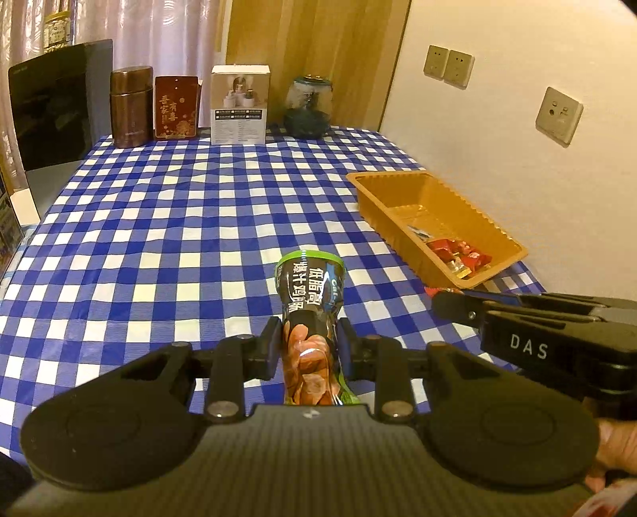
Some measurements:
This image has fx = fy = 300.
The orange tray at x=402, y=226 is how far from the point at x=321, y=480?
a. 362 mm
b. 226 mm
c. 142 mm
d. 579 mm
a.
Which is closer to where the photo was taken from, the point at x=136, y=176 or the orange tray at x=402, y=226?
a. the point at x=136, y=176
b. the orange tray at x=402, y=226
b.
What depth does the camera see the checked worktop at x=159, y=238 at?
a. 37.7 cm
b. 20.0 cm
a.
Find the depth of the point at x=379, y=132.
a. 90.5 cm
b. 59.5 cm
a.
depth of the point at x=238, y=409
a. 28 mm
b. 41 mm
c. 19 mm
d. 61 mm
d.
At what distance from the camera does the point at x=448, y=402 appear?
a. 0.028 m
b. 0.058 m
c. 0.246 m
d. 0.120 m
b.
